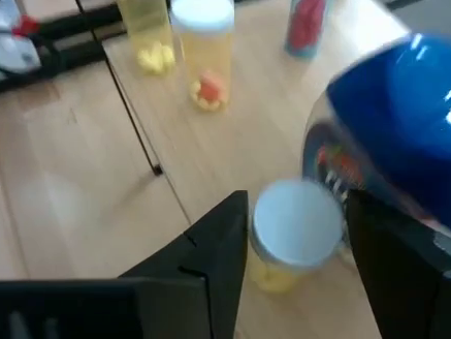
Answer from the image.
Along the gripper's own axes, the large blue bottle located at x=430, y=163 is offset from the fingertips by 28 millimetres right, 23 millimetres up and 19 millimetres back.
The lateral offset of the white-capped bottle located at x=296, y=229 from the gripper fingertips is 4 millimetres left.
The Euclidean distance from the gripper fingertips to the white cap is 14 millimetres.
